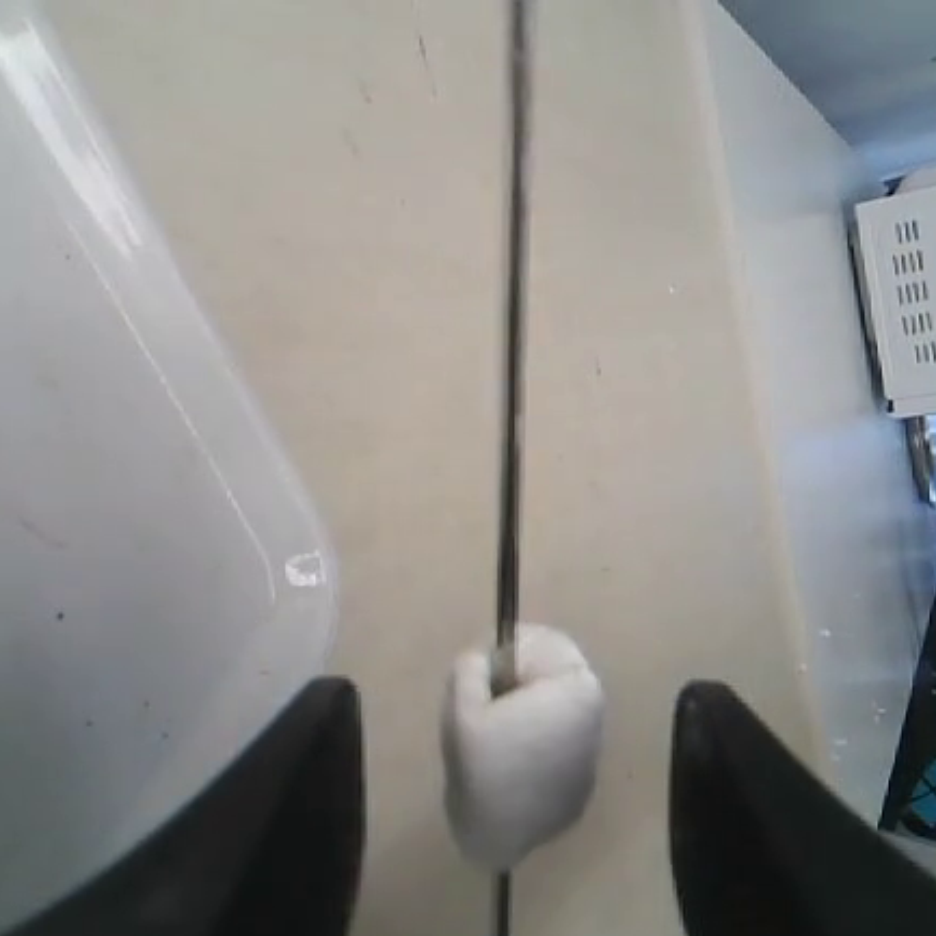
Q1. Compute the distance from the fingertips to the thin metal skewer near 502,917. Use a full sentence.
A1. From the fingertips, the distance to the thin metal skewer near 502,917 comes to 271 millimetres.

